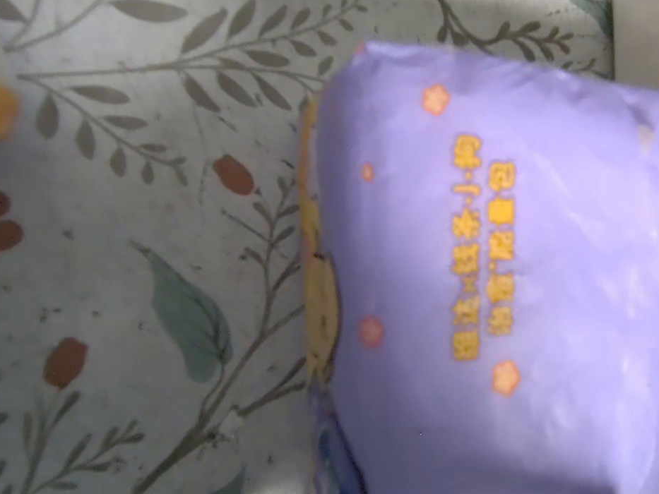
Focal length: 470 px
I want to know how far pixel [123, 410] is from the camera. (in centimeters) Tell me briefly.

Approximately 11.6 centimetres.

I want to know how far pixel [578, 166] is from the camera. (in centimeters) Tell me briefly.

Approximately 7.1 centimetres.

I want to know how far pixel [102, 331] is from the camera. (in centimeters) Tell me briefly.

Approximately 11.5 centimetres.

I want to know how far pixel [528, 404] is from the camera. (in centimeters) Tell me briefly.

Approximately 7.2 centimetres.

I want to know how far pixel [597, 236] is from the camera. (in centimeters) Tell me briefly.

Approximately 7.3 centimetres.

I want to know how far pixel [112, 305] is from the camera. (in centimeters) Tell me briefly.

Approximately 11.5 centimetres.

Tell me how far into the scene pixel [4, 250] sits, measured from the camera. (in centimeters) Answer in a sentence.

I'd say 11.1 centimetres.

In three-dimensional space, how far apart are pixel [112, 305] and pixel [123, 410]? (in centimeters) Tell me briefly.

Approximately 2.2 centimetres.

